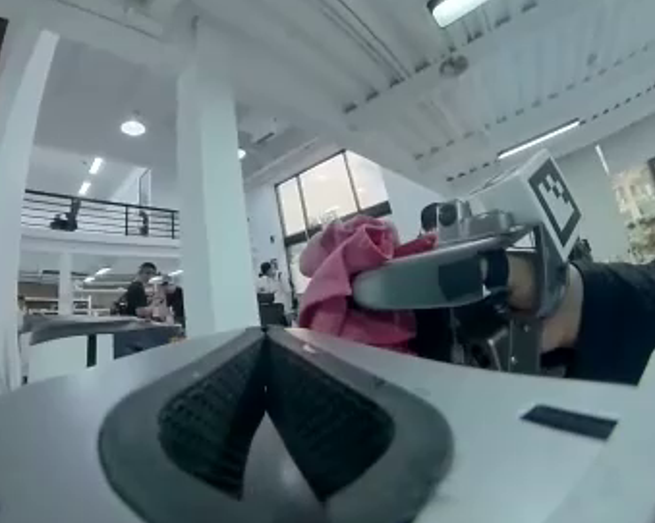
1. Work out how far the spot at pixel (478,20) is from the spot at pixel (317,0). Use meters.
1.27
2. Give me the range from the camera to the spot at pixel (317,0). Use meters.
1.28
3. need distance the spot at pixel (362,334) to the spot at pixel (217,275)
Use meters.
1.02
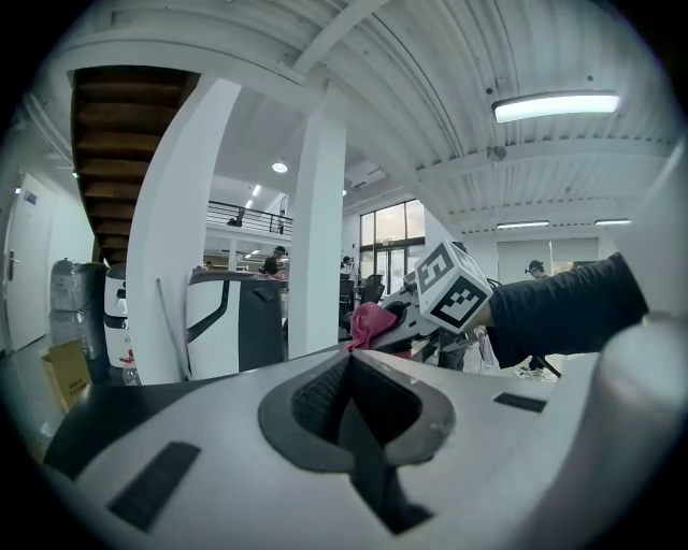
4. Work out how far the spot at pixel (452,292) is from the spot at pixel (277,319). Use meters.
1.23
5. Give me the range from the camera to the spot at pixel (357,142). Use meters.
1.36
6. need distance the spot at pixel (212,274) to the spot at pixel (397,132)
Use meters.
2.21
